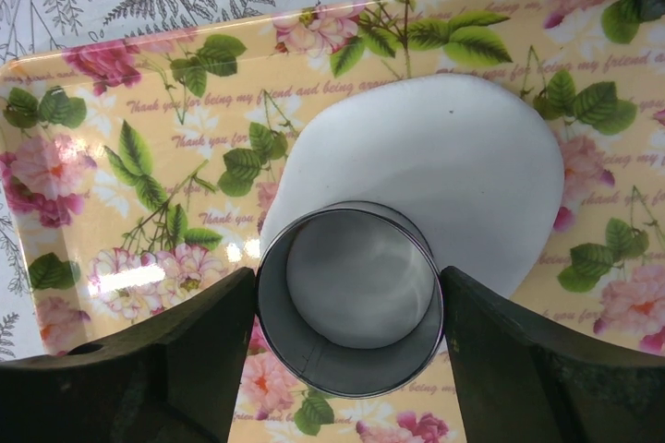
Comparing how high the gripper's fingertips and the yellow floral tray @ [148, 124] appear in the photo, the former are lower.
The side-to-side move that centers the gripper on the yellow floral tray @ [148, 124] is 8.9 cm to the left.
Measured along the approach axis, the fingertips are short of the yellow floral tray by 6.7 cm.
